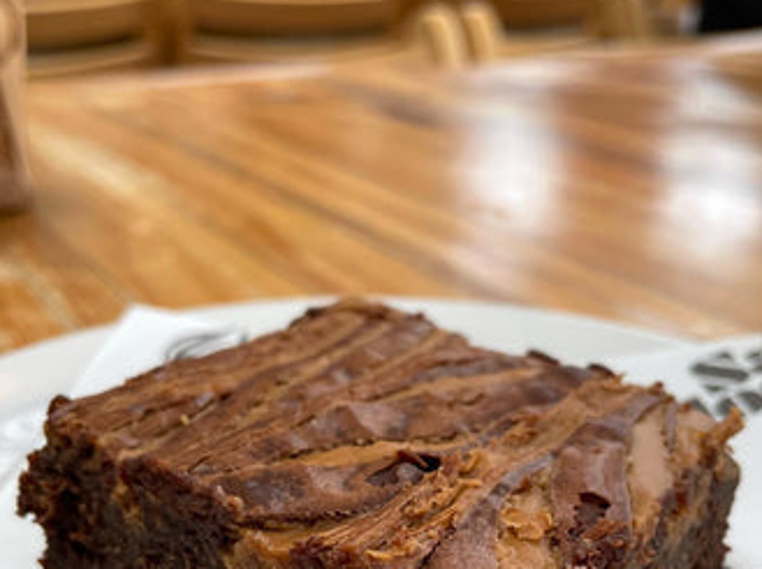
Operator: farther from camera: the wooden chair located at (286, 19) than the spot at pixel (286, 463)?
Robot: yes
Operator: How far from the wooden chair located at (286, 19) is the spot at pixel (269, 410)? Measure in centimeters. Number only.
Robot: 172.6
Operator: distance camera the spot at pixel (269, 410)
Measure in centimeters. Number only.
Robot: 114.8
Operator: The spot at pixel (577, 378) from the spot at pixel (286, 463), distance? Measure in centimeters. Number only.
Robot: 22.7
Operator: the depth at the spot at pixel (682, 468)? Measure in centimeters. Number only.
Robot: 113.4
